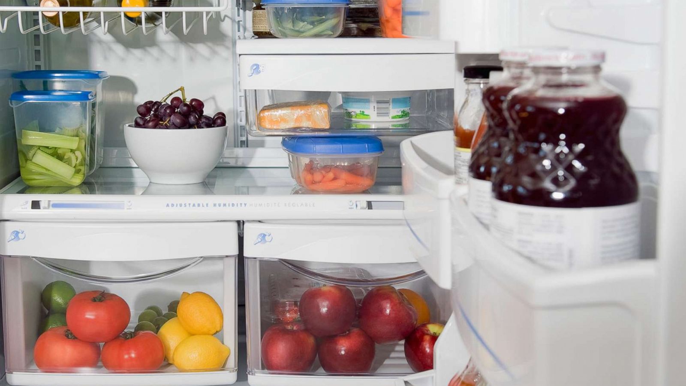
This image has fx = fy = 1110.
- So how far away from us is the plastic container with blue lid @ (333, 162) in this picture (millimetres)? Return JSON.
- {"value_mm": 1557}
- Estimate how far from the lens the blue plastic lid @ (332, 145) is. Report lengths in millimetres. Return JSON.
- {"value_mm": 1521}
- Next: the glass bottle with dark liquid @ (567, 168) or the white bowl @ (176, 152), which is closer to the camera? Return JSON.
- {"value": "glass bottle with dark liquid"}
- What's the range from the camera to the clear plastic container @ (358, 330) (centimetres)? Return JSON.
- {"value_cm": 152.7}
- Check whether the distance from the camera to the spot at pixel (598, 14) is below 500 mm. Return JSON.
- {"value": false}
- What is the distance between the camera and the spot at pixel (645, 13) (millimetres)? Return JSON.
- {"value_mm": 884}
